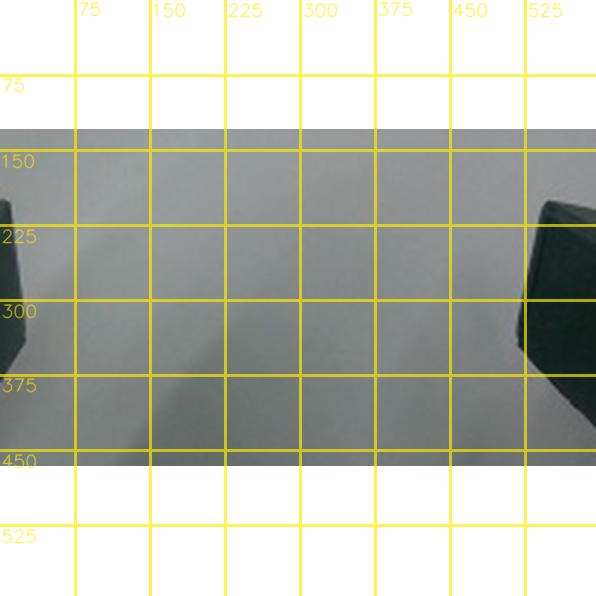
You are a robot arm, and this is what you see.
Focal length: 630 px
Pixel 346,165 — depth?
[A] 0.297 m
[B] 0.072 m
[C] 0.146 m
[C] 0.146 m
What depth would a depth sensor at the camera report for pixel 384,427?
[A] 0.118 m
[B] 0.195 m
[A] 0.118 m
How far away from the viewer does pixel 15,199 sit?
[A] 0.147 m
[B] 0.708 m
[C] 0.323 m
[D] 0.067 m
[A] 0.147 m
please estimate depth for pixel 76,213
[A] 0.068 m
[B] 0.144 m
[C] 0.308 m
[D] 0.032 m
[B] 0.144 m
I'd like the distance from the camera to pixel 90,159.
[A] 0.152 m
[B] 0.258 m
[A] 0.152 m
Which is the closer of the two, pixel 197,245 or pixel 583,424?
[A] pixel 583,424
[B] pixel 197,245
[A] pixel 583,424
